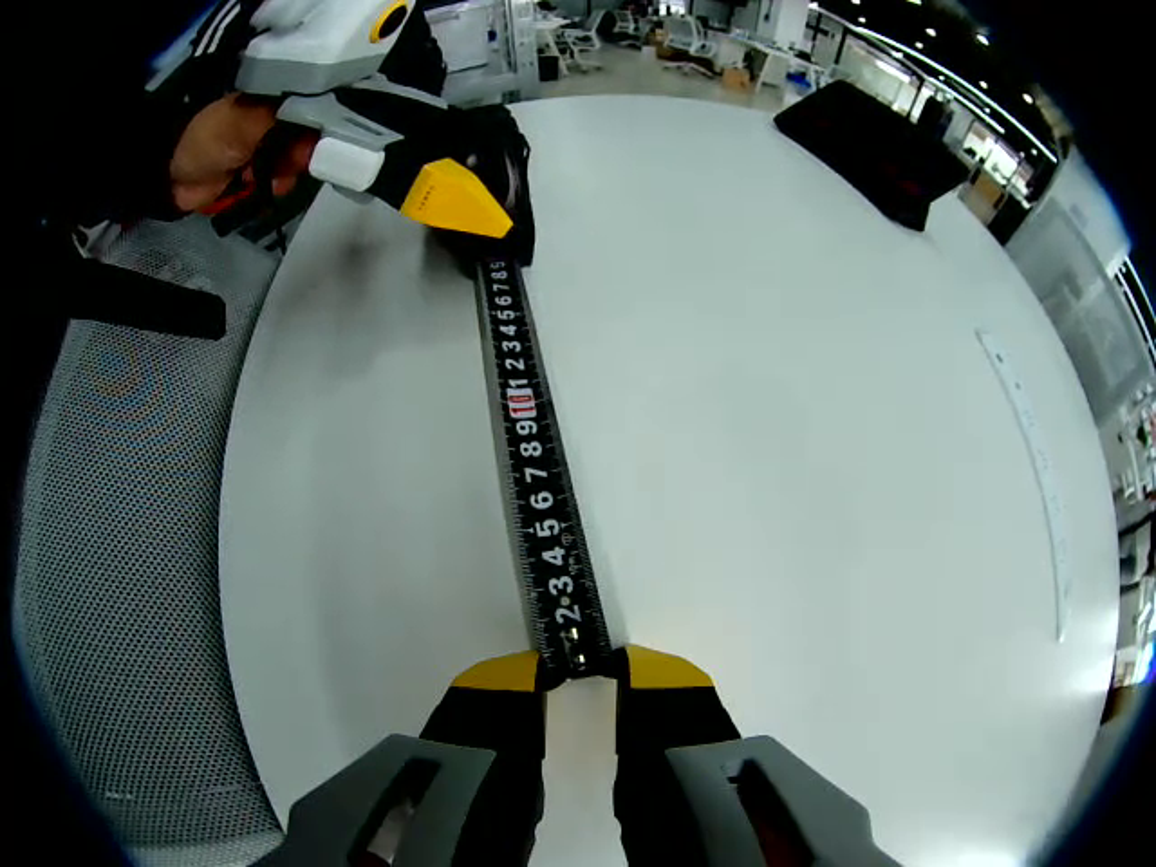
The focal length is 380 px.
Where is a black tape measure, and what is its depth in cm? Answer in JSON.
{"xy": [551, 559], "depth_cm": 11.6}
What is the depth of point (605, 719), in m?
0.116
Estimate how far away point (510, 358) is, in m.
0.144
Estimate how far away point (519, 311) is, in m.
0.153
